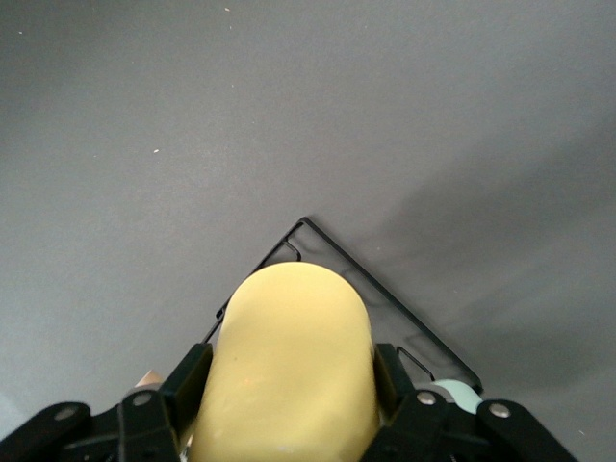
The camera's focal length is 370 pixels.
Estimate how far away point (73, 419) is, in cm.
10.1
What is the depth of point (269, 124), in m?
0.306
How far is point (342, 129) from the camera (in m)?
0.299
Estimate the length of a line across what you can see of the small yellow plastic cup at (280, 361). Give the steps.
Actual span: about 5.8 cm
Opposite edges: (212, 361), (372, 361)
Span in pixels = 372 - 212 = 160 px
